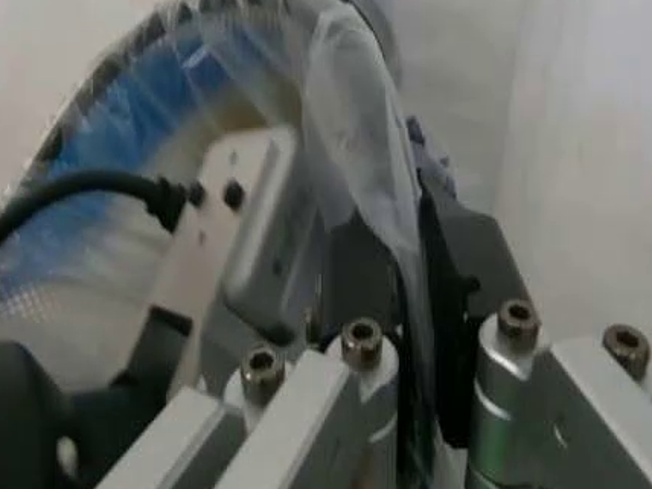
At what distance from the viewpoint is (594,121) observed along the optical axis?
340mm

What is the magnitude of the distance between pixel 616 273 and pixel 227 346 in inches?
13.82

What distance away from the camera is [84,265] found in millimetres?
231

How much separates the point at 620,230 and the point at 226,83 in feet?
1.041

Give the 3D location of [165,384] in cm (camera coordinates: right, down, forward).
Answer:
(-4.1, 2.7, 12.8)

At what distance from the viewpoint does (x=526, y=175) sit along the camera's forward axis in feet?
1.215

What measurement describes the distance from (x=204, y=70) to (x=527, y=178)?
10.73 inches

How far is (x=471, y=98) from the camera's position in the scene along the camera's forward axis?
0.338 meters

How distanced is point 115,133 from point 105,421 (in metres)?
0.130

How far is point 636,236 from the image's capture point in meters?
0.360

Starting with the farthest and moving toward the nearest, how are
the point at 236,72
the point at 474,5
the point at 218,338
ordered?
the point at 474,5 > the point at 236,72 > the point at 218,338

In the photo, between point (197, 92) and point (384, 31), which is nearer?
point (197, 92)

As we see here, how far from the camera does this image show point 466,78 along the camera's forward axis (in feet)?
1.096

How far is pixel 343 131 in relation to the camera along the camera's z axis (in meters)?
0.119

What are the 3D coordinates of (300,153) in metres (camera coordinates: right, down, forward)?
(-0.007, -0.020, 0.143)

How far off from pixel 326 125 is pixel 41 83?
0.479m

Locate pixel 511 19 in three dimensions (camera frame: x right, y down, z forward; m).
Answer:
(0.121, -0.111, 0.311)

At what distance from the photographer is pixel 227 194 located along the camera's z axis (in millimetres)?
141

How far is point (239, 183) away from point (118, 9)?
0.359 metres

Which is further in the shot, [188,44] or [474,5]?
[474,5]

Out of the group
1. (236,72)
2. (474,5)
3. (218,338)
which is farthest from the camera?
(474,5)

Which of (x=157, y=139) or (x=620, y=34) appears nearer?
(x=157, y=139)

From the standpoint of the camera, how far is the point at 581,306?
0.395 metres
